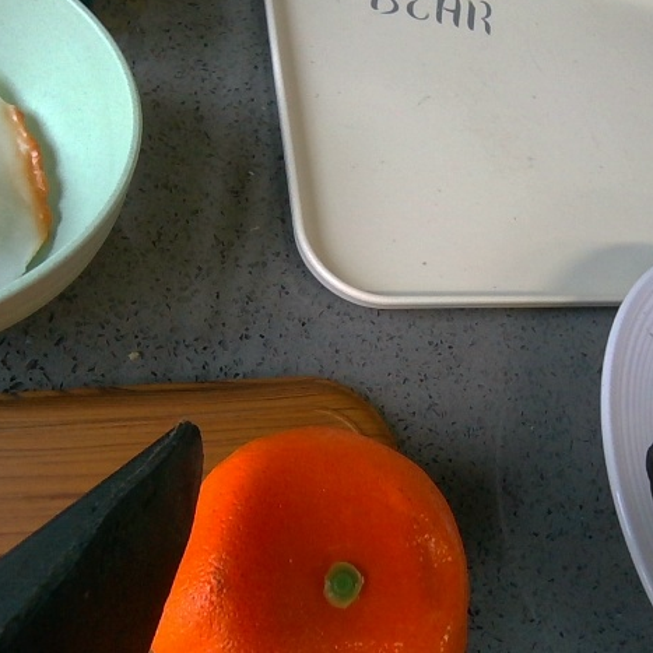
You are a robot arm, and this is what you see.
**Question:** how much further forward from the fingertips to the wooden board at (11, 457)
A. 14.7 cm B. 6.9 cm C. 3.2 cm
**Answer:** C. 3.2 cm

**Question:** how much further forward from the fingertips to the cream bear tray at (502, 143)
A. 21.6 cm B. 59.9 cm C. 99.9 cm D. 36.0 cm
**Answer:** A. 21.6 cm

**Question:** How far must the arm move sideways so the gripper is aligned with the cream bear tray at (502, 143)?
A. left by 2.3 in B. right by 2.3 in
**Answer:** B. right by 2.3 in

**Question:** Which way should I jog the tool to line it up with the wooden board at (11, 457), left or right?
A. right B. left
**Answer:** B. left

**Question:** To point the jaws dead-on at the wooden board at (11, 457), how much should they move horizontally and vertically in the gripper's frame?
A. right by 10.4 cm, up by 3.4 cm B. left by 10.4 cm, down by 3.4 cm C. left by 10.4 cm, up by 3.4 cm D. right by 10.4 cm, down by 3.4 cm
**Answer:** B. left by 10.4 cm, down by 3.4 cm

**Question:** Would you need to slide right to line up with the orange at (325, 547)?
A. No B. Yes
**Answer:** A. No

